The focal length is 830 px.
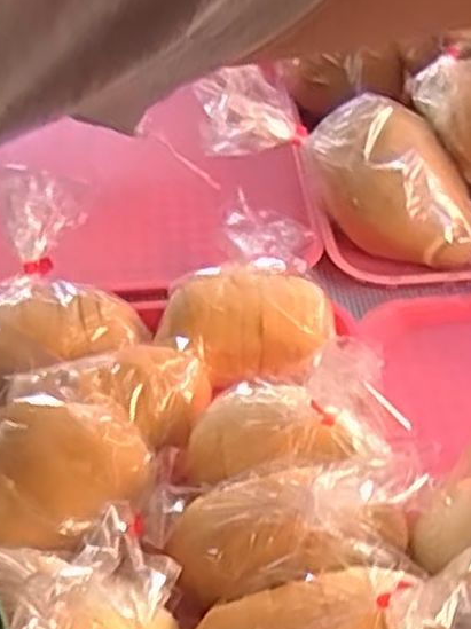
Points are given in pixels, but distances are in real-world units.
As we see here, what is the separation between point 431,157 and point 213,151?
0.18 metres

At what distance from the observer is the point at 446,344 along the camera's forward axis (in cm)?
67.3

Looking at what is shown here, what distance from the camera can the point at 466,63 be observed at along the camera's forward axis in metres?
0.74

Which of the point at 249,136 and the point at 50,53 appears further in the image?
the point at 249,136

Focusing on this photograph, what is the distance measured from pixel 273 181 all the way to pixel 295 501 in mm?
398

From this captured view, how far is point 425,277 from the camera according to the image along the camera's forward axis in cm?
70.2

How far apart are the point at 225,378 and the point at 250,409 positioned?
10.1 centimetres

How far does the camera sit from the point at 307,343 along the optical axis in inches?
22.90

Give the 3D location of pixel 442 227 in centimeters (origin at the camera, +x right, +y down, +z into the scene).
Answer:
(17.2, -7.0, 69.5)

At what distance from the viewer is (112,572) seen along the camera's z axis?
360 mm

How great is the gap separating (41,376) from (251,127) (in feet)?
0.94

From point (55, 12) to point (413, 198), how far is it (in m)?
0.52

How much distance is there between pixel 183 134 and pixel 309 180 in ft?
0.37

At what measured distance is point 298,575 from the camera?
403 mm

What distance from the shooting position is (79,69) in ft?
0.67

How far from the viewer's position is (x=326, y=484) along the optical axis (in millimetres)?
422

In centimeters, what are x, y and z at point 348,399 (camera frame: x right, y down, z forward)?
(5.9, 4.4, 42.4)

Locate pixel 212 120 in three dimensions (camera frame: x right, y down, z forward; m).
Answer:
(-0.017, -0.154, 0.724)

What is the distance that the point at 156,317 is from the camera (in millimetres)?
661
